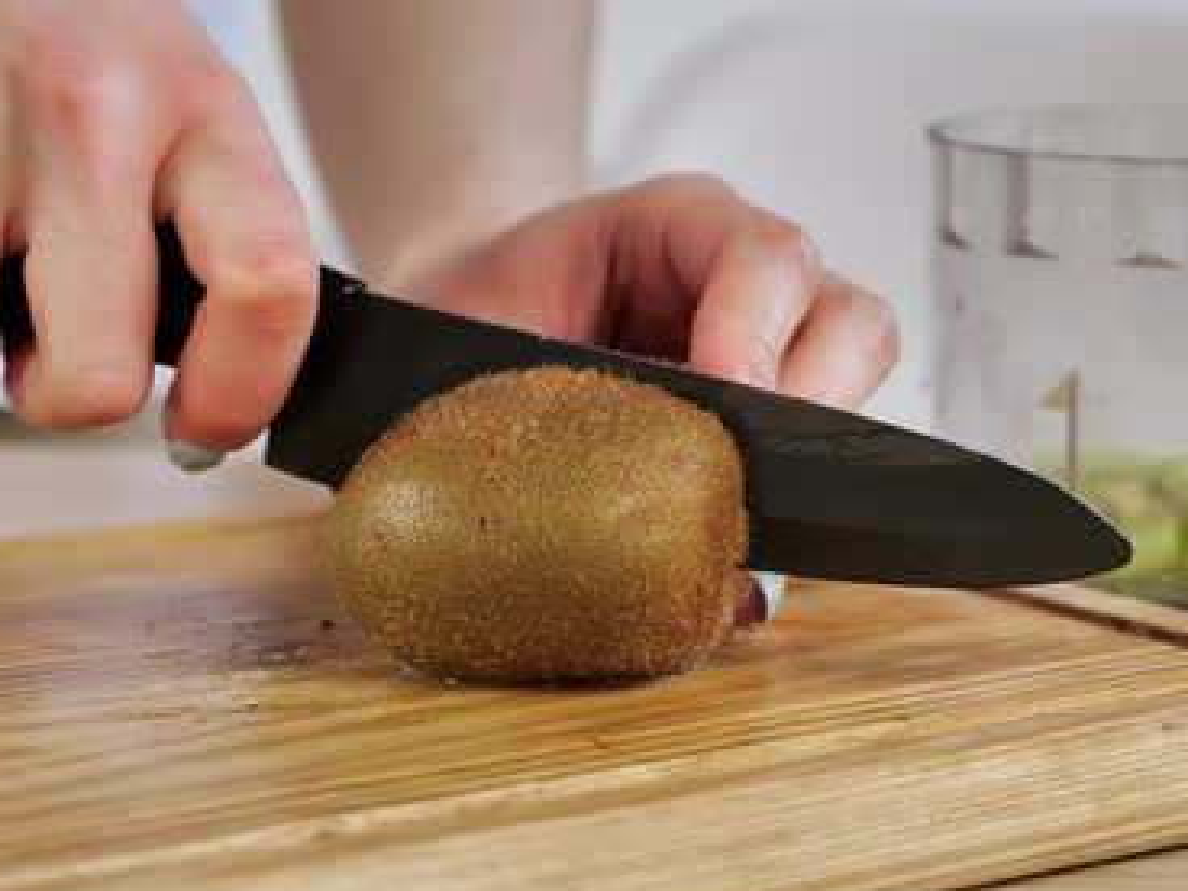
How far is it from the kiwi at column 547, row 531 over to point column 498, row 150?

27.8 cm

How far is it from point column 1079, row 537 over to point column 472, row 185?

27.3 cm

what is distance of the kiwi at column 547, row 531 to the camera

55.4 cm

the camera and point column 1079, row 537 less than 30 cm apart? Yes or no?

no

